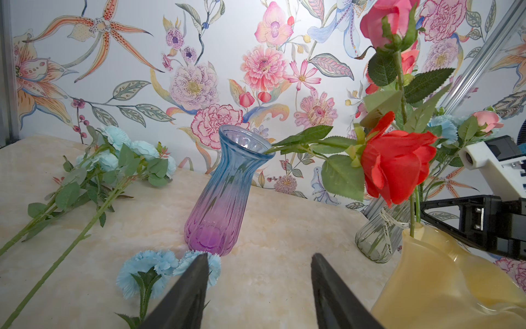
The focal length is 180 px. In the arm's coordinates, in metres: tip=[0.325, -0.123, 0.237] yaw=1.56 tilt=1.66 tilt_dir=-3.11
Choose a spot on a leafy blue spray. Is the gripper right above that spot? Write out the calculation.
Leafy blue spray: pixel (122, 148)
Spot straight below the gripper: below the image
Gap right in the image ≈ -0.247 m
Gap up in the image ≈ 0.290 m
Image right, in the arm's axes = (cos(yaw), sin(yaw)) = (cos(1.56), sin(1.56)) = (0.011, 1.000)
Image up, in the arm's axes = (-sin(yaw), cos(yaw)) = (-1.000, 0.011)
Move = gap right · image right + gap up · image up = -0.247 · (0.011, 1.000) + 0.290 · (-1.000, 0.011) = (-0.293, -0.244) m
Target = tip + move = (0.325, -0.123) + (-0.293, -0.244) = (0.032, -0.367) m
Length of the move = √((-0.293)² + (-0.244)²) = 0.381 m
Lined up (within 0.02 m)? 0.381 ≥ 0.02, so no
